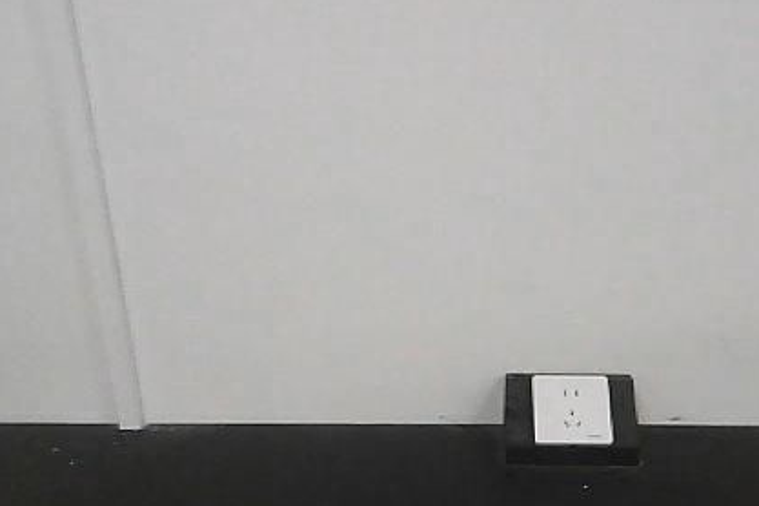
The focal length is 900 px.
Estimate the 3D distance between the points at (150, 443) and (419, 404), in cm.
31.5
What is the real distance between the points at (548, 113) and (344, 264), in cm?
27.1
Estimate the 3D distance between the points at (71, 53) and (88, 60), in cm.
1.6
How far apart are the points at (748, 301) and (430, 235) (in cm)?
36.0
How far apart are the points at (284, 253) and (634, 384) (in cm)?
41.8
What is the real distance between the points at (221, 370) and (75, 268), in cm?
19.3
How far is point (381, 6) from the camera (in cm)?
87.0
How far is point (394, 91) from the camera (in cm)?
90.1
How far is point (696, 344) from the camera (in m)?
1.01
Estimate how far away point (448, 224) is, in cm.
96.2
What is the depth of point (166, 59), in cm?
89.7
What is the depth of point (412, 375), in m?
1.04
